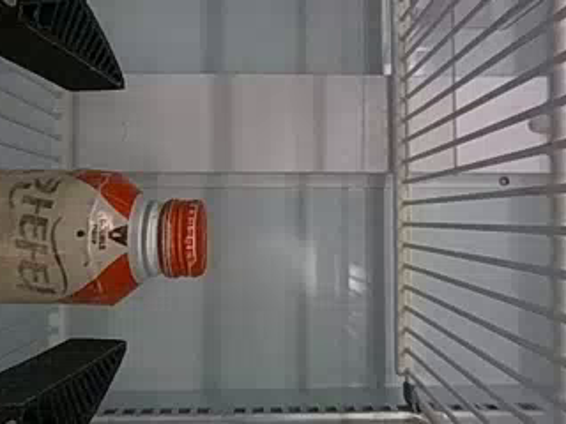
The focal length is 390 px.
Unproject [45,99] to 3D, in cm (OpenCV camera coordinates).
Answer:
(-18.6, -8.8, 29.2)

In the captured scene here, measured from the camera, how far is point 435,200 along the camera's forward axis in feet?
0.844

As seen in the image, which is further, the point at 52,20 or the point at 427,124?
the point at 427,124

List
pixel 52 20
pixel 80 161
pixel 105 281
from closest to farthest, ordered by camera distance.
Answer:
pixel 52 20 → pixel 105 281 → pixel 80 161

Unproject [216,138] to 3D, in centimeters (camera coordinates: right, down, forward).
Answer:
(-5.5, -6.1, 31.8)

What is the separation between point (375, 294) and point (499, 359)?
0.422ft

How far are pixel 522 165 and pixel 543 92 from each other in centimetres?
6.5

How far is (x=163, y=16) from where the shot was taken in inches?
13.22

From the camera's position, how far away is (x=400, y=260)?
1.023ft

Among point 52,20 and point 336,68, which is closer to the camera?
point 52,20

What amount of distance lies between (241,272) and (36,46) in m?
0.238

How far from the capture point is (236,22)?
0.341 meters

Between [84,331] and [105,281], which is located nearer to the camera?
[105,281]

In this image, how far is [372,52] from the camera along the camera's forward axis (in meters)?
0.348

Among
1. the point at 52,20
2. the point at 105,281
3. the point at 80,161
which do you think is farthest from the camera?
the point at 80,161

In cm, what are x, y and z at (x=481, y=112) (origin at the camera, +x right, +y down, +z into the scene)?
(16.9, -8.5, 33.0)

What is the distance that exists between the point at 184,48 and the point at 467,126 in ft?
0.834

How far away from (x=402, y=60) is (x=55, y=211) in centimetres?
28.0

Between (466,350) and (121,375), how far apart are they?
0.998 ft

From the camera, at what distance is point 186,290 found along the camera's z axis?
33.2 cm

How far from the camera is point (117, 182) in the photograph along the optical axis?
170 mm

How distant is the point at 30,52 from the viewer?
13.5 centimetres

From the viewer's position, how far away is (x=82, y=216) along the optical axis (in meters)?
0.154
